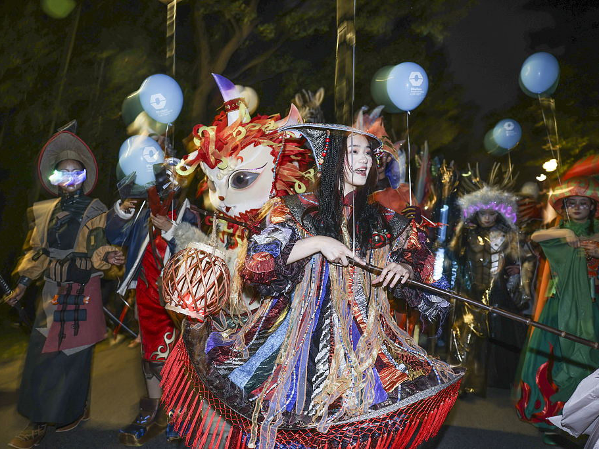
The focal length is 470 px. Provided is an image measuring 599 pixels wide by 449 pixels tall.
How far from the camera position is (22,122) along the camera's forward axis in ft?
8.18

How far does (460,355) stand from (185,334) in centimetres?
266

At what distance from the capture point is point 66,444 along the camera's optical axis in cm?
265

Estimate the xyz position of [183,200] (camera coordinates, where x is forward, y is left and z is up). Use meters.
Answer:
(3.01, 0.74, 0.15)

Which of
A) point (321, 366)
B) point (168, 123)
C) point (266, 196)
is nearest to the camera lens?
point (321, 366)

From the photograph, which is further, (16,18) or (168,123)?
(168,123)

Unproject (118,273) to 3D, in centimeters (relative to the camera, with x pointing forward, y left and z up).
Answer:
(323, 123, -33)

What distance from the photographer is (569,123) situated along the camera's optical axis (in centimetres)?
307

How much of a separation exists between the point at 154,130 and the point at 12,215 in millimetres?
1204

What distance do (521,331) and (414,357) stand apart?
2682 millimetres

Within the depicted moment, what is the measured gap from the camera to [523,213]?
4.12 metres

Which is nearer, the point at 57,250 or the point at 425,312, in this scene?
the point at 425,312

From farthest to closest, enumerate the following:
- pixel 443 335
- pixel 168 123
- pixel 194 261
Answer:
pixel 443 335 → pixel 168 123 → pixel 194 261

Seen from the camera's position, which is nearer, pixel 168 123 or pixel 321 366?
pixel 321 366

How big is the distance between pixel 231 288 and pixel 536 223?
3.14 metres

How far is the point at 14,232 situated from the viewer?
99.4 inches

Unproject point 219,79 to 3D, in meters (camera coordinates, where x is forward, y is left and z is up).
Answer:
(2.88, 0.49, 0.89)

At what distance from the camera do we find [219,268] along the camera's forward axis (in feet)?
7.47

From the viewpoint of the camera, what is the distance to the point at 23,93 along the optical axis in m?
2.50

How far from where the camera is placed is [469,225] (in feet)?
13.2

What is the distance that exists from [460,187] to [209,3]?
2.56m

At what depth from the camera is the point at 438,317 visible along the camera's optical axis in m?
2.57

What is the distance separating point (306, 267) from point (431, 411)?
71 centimetres
